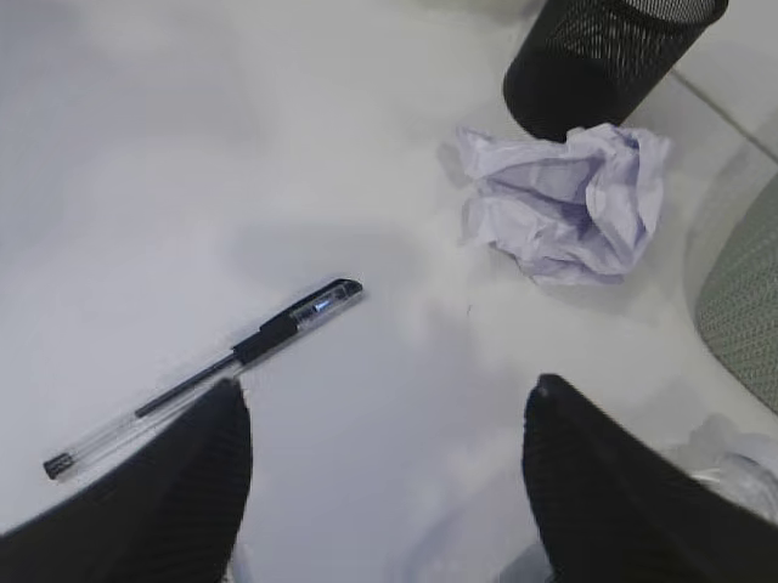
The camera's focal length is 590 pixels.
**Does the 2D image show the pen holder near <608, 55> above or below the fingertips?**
Above

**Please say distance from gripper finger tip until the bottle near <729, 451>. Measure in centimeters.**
23.6 cm

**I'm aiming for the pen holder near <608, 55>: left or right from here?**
Right

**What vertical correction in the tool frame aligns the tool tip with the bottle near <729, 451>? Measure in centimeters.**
12.2 cm down

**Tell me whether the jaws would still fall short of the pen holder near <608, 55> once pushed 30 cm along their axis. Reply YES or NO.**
NO

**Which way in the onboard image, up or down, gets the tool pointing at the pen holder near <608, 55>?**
Up

